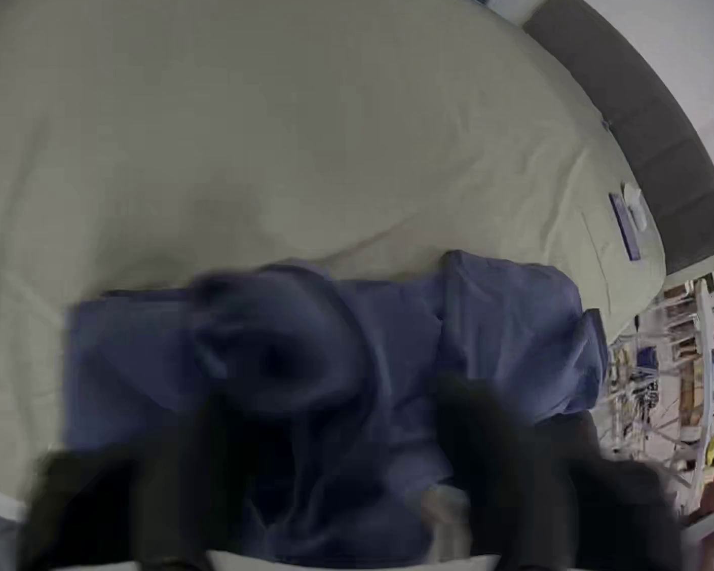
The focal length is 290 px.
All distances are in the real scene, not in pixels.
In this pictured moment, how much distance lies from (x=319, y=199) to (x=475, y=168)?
0.184m

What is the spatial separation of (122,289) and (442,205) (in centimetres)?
25.0

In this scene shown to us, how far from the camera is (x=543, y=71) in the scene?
53.7 cm

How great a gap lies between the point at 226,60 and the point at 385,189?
0.197 m

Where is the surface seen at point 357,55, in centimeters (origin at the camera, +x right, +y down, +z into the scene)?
(0.1, -26.1, 25.7)

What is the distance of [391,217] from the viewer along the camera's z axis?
0.214 meters

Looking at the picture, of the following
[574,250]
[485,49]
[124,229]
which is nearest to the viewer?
[124,229]

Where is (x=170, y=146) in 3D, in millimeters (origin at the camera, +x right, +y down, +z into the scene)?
(-134, -95, 160)

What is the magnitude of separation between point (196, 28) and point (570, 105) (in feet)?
2.767

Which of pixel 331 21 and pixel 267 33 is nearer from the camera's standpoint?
pixel 267 33

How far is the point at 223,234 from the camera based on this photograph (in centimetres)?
16.4

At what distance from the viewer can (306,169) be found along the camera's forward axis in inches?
7.71

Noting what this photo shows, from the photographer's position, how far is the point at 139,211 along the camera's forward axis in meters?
0.145

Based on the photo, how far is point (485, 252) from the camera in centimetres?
24.7

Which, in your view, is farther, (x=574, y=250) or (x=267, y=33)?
(x=574, y=250)

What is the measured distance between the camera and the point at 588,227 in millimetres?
368

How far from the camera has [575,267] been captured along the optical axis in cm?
31.9

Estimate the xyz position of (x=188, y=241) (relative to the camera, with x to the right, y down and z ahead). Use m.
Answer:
(-0.102, -0.024, 0.155)

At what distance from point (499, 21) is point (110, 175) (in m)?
1.176

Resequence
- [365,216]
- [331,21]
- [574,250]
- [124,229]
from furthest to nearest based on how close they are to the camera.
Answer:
[574,250] → [331,21] → [365,216] → [124,229]

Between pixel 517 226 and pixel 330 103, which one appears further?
pixel 517 226

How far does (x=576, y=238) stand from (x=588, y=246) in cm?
4.1

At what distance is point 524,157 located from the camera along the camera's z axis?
331 millimetres
